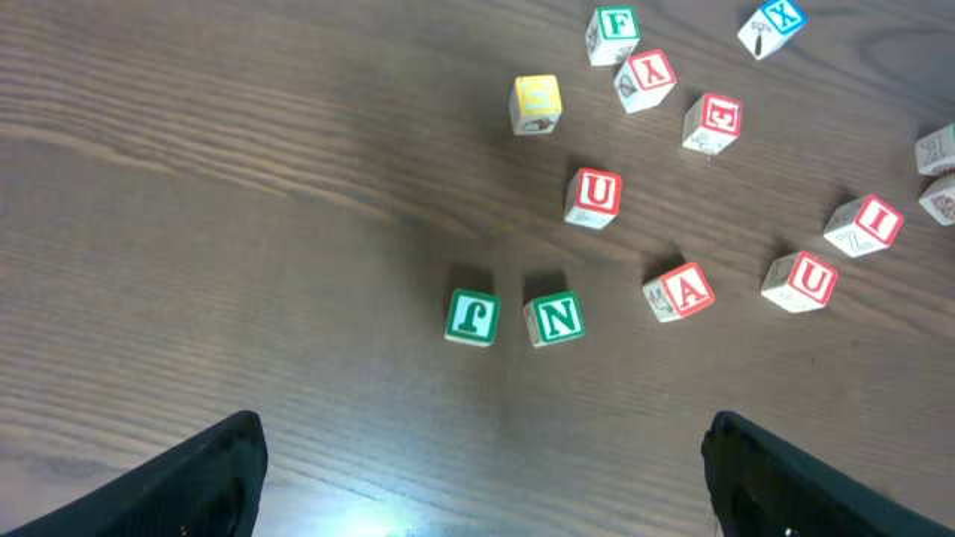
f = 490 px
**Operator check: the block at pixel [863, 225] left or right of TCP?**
In this image, the block at pixel [863, 225] sits on the gripper's right.

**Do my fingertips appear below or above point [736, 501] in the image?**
In the image, the fingertips are above point [736, 501].

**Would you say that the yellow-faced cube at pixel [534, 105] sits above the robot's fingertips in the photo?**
Yes.

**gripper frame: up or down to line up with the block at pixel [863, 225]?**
For pointing at the block at pixel [863, 225], the required vertical shift in the gripper's own frame is down.

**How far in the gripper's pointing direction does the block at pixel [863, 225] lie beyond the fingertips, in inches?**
The block at pixel [863, 225] lies ahead of the gripper tips, along the gripper axis, by 10.0 in.

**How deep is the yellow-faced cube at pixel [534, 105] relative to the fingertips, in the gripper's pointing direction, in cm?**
The along-axis distance from the fingertips to the yellow-faced cube at pixel [534, 105] works out to 29.3 cm.

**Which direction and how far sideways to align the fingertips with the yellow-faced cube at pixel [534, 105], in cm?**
The TCP must translate sideways to align with the yellow-faced cube at pixel [534, 105], by 3.9 cm right.

